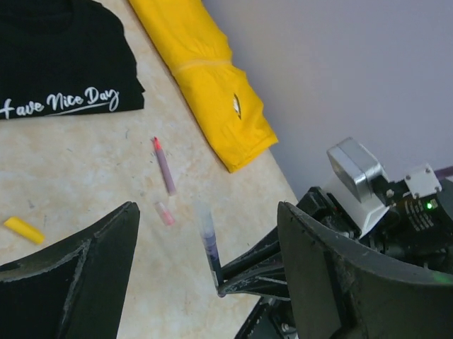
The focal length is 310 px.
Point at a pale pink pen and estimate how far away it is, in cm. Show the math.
Position in the image: (161, 157)
Endpoints: (154, 137), (173, 194)
Apparent size = sqrt((173 - 154)**2 + (194 - 137)**2) = 60 px
Physical size ~ 10.3 cm
Distance from the camera = focal length * physical size / apparent size = 310 * 10.3 / 60 = 53.2 cm
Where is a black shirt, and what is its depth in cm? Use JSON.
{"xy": [39, 54], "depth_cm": 39.8}
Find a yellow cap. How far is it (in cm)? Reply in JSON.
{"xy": [15, 224], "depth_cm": 31.5}
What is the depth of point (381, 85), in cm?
69.2
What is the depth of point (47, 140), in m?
0.387
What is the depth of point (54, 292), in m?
0.069
